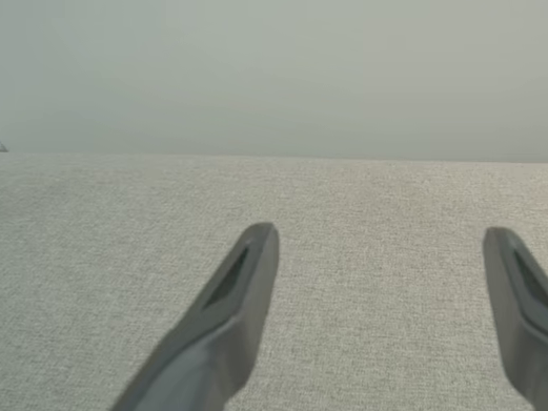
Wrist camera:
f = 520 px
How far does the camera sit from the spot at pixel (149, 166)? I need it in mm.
Close to 529 mm.
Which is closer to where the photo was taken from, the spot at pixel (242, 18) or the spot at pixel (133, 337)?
The spot at pixel (133, 337) is the nearer one.
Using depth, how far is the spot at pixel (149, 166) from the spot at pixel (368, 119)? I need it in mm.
About 312 mm, straight-line.
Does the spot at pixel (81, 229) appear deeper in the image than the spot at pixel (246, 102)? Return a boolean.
False
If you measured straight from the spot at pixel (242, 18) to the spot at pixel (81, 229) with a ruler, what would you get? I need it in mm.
My estimate is 369 mm.
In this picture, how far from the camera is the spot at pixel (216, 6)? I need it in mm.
Estimated at 674 mm.
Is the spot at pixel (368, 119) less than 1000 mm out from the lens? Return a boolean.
True
